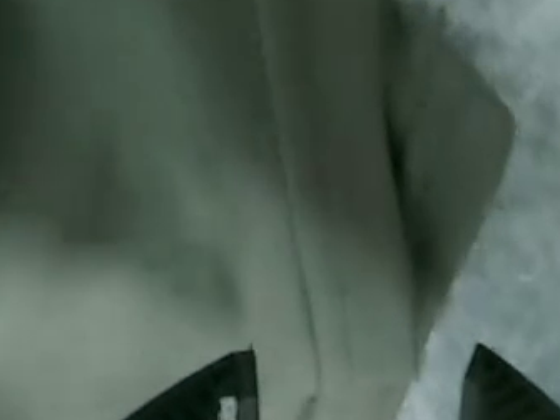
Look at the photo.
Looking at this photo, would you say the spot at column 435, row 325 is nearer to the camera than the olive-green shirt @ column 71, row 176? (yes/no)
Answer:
No
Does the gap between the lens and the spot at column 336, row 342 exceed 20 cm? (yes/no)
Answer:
No
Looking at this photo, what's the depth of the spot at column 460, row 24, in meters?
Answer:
About 0.120 m
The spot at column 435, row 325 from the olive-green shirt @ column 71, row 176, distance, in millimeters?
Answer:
About 73 mm
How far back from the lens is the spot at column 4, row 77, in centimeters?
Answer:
About 11.5 cm
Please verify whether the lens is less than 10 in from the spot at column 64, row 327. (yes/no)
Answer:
Yes
